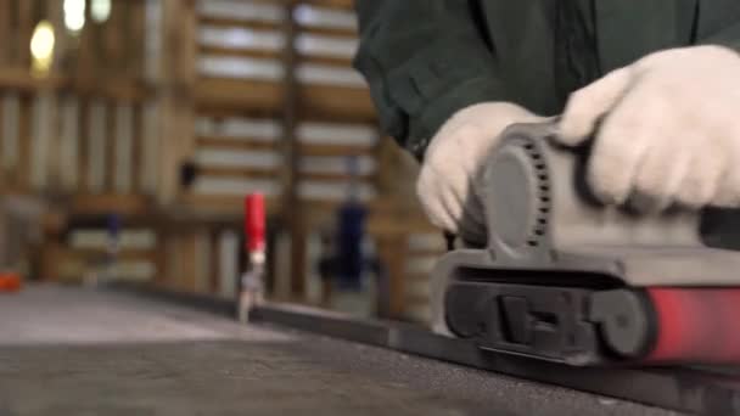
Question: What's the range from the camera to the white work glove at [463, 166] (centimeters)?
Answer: 138.4 cm

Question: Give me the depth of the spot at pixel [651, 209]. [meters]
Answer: 1.242 m

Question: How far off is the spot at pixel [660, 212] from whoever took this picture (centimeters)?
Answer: 125.1 cm

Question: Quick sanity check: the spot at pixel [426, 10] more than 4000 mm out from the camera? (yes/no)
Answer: No

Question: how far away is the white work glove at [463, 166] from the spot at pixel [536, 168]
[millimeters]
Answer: 122 mm

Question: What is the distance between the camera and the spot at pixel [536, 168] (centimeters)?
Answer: 127.5 cm

